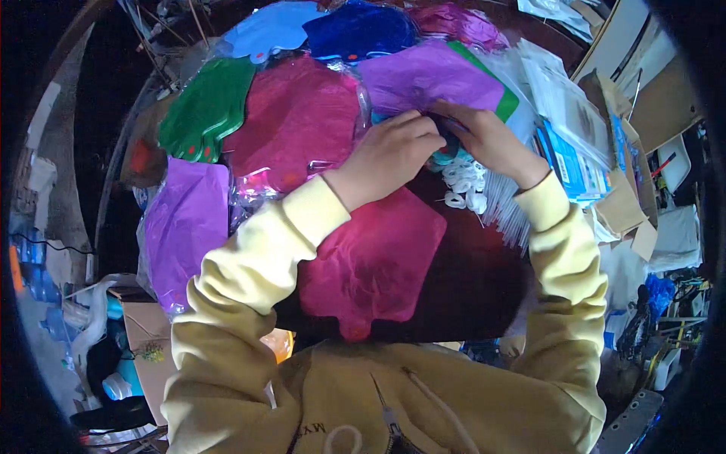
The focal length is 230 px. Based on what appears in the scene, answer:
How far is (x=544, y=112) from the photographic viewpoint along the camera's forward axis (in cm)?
26.2

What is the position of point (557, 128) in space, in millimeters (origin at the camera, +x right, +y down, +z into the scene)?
(317, -159, 260)

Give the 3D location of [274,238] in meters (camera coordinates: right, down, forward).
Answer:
(-0.085, 0.014, 0.206)

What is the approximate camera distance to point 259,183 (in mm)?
285

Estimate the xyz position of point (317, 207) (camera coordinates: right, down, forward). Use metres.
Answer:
(-0.046, -0.016, 0.219)

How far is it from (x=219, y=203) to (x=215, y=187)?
0.089 feet

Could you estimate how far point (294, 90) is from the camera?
0.331 meters

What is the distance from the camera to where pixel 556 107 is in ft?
0.849

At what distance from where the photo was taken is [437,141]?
24.6 centimetres

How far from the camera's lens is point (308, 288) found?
322mm

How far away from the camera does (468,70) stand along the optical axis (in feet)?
0.977

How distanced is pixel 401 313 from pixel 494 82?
0.407 metres

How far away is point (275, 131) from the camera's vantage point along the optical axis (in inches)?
11.90

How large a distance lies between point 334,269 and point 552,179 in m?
0.306

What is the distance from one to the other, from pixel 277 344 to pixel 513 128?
2.965 feet

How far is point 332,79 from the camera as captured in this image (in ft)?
1.108

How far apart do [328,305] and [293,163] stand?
7.96 inches
